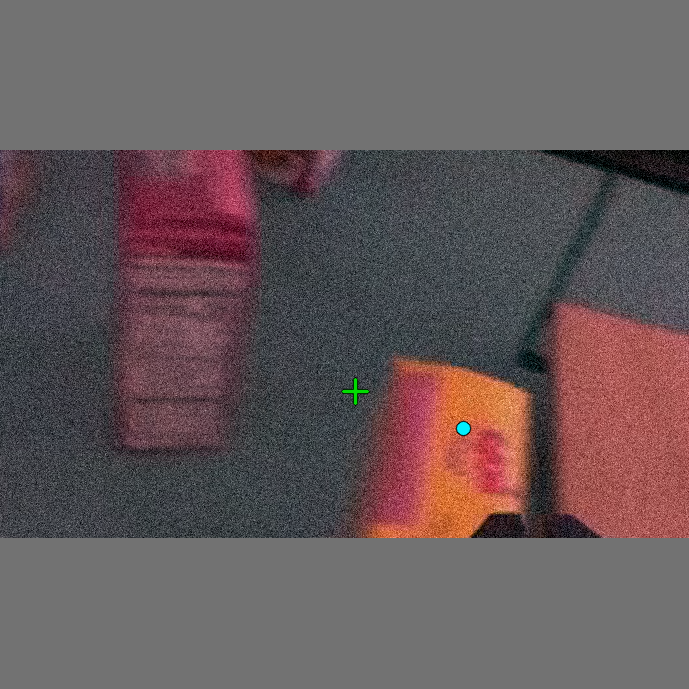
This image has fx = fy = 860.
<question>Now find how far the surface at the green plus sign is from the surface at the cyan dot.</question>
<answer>171 mm</answer>
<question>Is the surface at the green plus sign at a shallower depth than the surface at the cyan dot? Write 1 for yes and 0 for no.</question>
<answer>0</answer>
